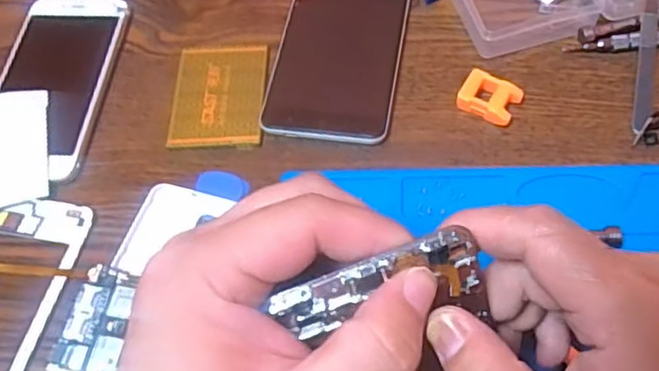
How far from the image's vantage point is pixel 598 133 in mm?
361

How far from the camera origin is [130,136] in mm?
399

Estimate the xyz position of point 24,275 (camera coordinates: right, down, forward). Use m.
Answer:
(-0.158, 0.047, 0.363)

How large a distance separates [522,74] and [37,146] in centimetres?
29.3

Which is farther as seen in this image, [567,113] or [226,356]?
[567,113]

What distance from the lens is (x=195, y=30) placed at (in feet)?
1.421

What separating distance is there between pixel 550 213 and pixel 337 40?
0.242m

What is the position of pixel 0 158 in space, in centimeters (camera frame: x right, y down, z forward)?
(-18.5, -1.6, 39.2)

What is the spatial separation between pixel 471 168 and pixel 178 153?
17.2 cm

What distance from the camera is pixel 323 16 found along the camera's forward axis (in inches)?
16.30

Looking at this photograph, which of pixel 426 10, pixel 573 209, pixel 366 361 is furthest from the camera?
pixel 426 10

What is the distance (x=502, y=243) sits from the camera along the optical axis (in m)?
0.197

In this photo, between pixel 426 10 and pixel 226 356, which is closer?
pixel 226 356

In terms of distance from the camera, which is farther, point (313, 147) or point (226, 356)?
point (313, 147)

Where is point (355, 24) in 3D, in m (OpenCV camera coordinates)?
(0.019, -0.104, 0.408)

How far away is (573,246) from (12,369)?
28.1 centimetres

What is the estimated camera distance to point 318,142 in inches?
15.02

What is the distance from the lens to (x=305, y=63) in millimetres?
400

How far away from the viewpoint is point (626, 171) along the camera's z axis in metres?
0.344

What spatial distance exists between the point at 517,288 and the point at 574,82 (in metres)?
0.211

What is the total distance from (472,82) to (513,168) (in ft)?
0.193

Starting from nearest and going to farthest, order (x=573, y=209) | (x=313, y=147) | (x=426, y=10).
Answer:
(x=573, y=209) < (x=313, y=147) < (x=426, y=10)

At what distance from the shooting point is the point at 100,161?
393 mm
